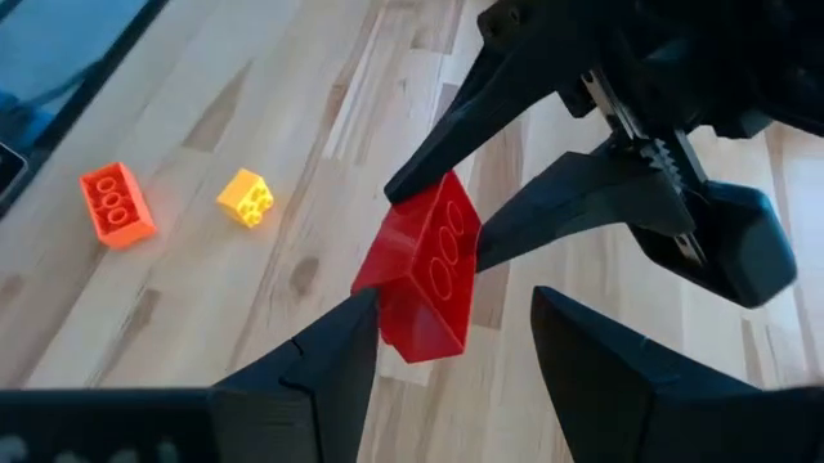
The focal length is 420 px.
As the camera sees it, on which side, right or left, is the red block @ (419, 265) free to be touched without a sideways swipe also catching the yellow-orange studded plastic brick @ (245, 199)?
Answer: right
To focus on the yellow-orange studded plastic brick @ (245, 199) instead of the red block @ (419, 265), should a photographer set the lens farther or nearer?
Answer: farther
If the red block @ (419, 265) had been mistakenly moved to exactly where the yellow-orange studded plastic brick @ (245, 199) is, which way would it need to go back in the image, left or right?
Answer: right
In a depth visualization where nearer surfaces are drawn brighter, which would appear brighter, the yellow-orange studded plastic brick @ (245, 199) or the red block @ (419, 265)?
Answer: the red block
